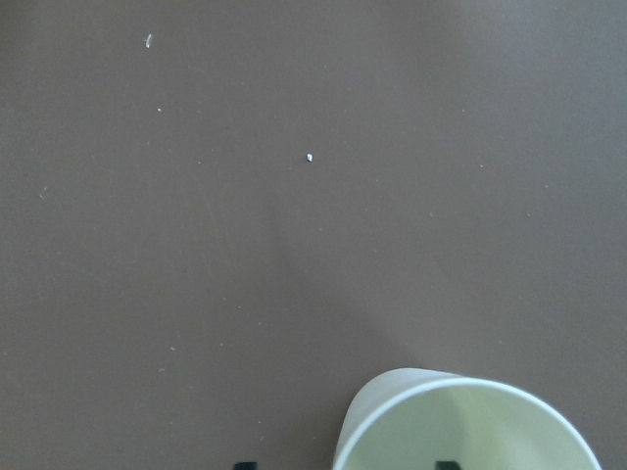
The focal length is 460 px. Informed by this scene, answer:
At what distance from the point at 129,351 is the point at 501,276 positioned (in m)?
0.174

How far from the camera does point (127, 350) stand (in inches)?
8.18

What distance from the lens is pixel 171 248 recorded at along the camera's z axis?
214 millimetres

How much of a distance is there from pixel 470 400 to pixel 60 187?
21.5cm

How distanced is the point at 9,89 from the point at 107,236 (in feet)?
0.302

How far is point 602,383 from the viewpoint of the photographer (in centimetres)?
20.4

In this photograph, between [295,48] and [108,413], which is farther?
[295,48]

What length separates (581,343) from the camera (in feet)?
0.679

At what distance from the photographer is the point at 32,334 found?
0.687 feet

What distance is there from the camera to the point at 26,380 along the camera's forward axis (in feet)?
0.677

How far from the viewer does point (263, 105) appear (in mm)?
223

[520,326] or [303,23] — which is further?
[303,23]

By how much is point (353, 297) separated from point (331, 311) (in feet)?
0.039

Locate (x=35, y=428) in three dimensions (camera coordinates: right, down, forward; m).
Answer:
(-0.125, 0.086, 0.203)

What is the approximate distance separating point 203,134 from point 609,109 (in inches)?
7.83

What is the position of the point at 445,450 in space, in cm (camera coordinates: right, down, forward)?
(5.8, 9.4, 20.0)

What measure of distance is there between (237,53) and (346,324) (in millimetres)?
143

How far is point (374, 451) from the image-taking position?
0.656ft

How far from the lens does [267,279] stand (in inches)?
8.34

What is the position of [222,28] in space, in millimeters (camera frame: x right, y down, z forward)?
(-46, -105, 229)
